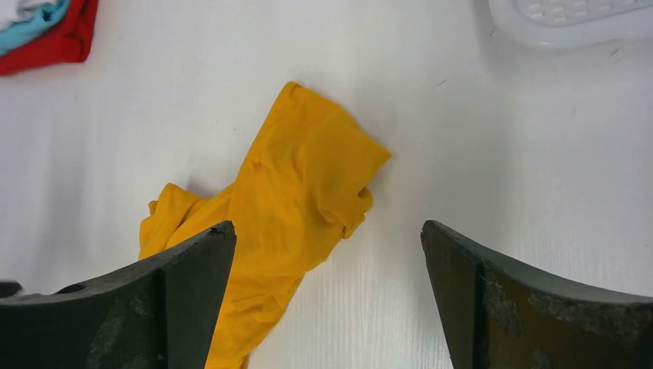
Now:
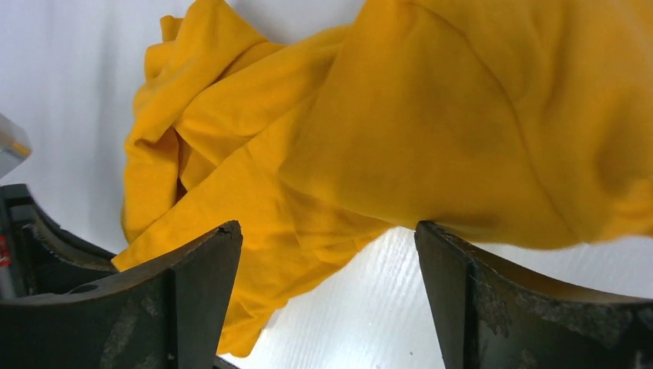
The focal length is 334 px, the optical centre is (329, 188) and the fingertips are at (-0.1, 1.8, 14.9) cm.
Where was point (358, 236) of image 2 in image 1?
[275, 293]
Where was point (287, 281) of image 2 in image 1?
[239, 342]
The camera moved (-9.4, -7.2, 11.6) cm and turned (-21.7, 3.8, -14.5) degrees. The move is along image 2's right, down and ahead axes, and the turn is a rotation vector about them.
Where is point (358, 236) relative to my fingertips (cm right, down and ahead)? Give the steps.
Match in image 1: (275, 293)
Lens distortion: small
Corrected for the turn = (275, 293) rotated by (21.7, -3.8, 14.5) degrees = (246, 146)
Parallax in x = 246 - 358 = -112 px
Pixels from centre = 246 - 329 = -83 px
Depth = (focal length * move right - pixels from centre * move ahead) / parallax = (334 * (-9.4) - (-83) * 11.6) / (-112) = (-3139.6 - (-962.8)) / (-112) = -2176.8 / (-112) = 19.4 cm
Right of the camera = (x - centre x) * depth / focal length = (358 - 329) * 19.4 / 334 = 1.7 cm
Down from the camera = (y - centre y) * depth / focal length = (236 - 188) * 19.4 / 334 = 2.8 cm
From the fingertips = (right, down, depth) - fingertips = (1.7, 2.8, 19.4) - (-0.1, 1.8, 14.9) = (1.8, 1.0, 4.5) cm
Is that point where the fingertips would close? no
